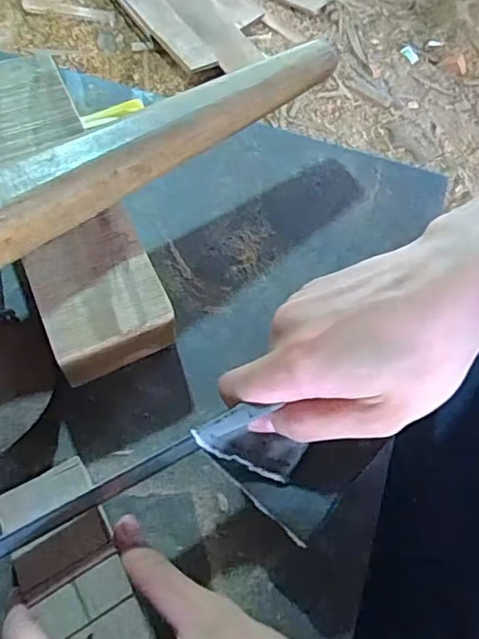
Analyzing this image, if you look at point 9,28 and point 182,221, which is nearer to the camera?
point 182,221

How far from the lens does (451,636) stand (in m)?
0.303

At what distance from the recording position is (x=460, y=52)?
165.1cm

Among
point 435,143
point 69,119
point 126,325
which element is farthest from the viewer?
point 435,143

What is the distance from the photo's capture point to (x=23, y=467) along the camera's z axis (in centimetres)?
30.3

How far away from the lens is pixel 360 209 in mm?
396

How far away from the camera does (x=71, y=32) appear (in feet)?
5.298

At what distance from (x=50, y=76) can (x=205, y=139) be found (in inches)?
5.35

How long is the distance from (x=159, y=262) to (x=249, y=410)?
0.134 metres

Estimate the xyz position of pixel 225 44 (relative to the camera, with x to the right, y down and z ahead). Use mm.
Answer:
(-40, -801, 1591)

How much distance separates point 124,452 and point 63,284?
96 millimetres

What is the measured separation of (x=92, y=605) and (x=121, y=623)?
15 mm

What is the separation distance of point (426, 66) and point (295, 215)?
4.985 ft

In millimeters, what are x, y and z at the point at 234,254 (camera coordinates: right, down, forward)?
(-4, -43, 373)

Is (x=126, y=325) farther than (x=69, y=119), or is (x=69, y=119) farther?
(x=69, y=119)

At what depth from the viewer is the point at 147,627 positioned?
0.817 feet

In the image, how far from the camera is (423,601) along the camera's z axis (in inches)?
12.34

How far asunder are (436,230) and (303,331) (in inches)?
3.36

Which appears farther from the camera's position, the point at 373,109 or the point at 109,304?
the point at 373,109

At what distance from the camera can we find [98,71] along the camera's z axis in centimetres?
161.2

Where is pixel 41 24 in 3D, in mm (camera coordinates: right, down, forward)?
(-587, -874, 1593)

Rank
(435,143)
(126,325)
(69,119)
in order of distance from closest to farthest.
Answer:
1. (126,325)
2. (69,119)
3. (435,143)

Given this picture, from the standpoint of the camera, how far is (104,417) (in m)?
0.319
